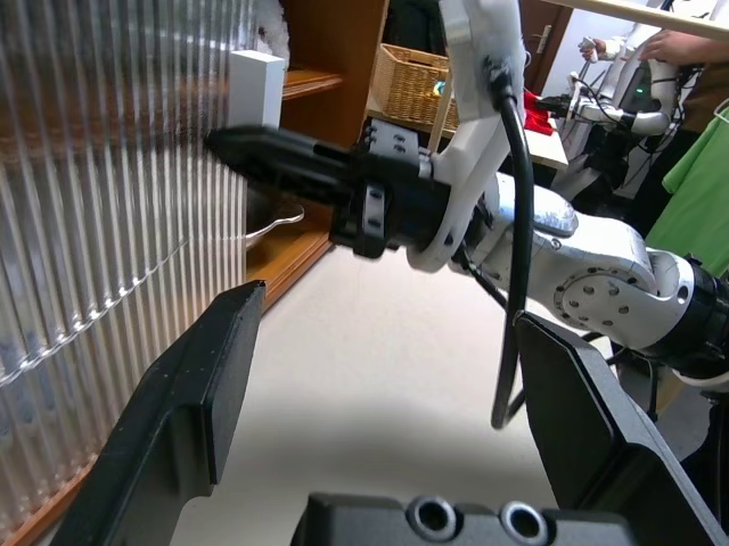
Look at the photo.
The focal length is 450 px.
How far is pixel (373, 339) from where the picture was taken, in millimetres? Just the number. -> 357
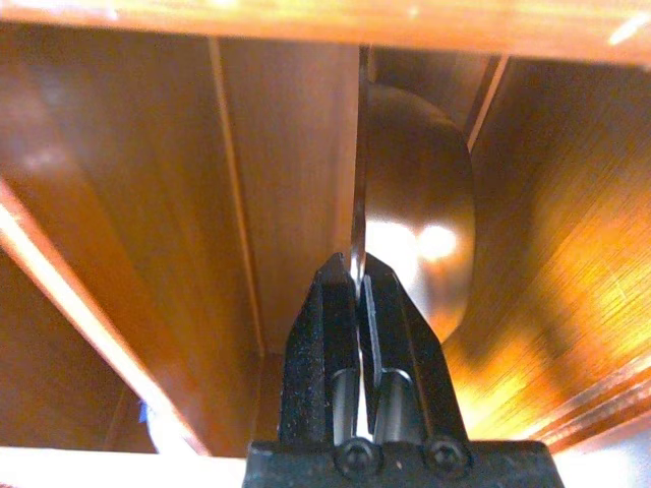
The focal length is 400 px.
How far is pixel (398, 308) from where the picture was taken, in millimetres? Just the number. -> 84
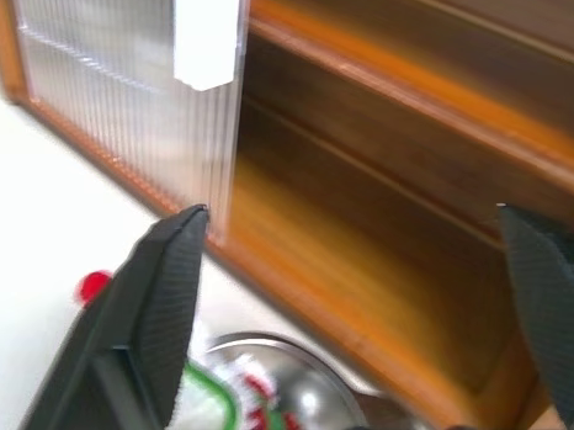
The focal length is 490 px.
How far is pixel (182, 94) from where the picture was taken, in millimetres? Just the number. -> 264
